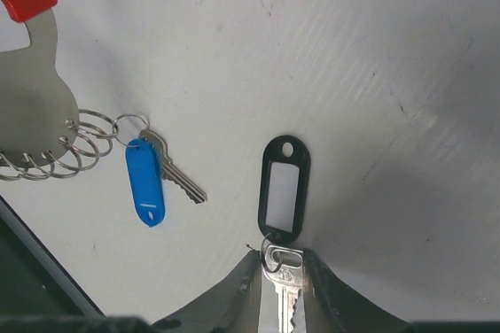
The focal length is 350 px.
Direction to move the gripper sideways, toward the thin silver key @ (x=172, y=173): left.
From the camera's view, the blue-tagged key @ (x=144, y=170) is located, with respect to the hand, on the left.
